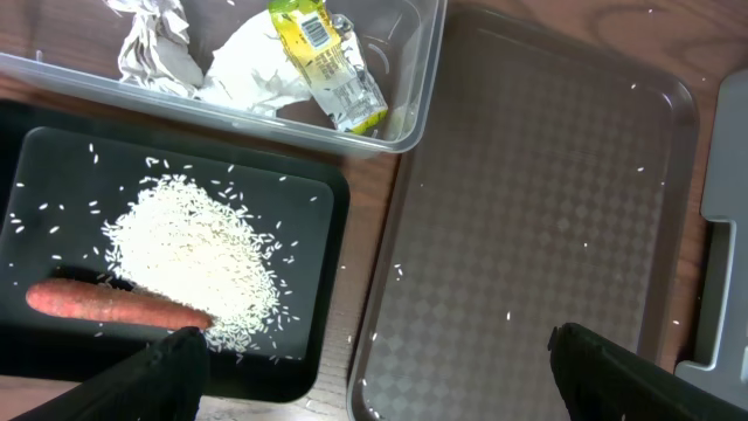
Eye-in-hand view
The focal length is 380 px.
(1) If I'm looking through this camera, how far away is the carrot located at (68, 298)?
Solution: 28.1 cm
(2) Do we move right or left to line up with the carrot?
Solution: Left
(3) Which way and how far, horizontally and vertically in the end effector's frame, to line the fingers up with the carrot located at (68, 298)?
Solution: Left: 23.0 cm, down: 11.0 cm
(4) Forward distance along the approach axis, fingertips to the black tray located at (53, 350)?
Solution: 14.5 cm
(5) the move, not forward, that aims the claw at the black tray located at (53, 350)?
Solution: Left: 25.4 cm, down: 15.6 cm
